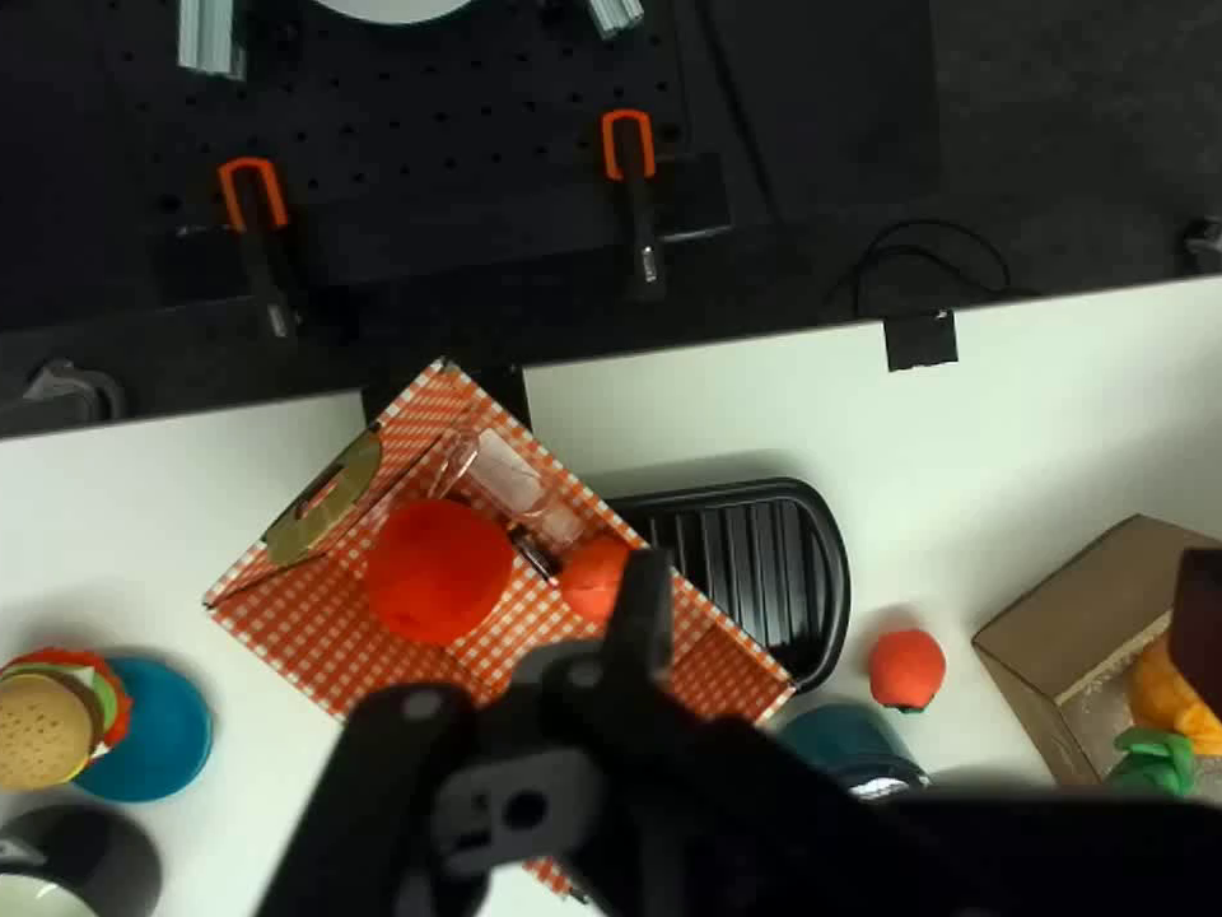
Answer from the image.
Q: Going left to right through the image, is the red round toy @ 908,657 the first of the red fruit @ 444,555 and the red round toy @ 908,657 you would count?
A: no
Q: If this photo were flipped horizontally, left to right, would the red fruit @ 444,555 be on the right or left side of the red round toy @ 908,657?
A: right
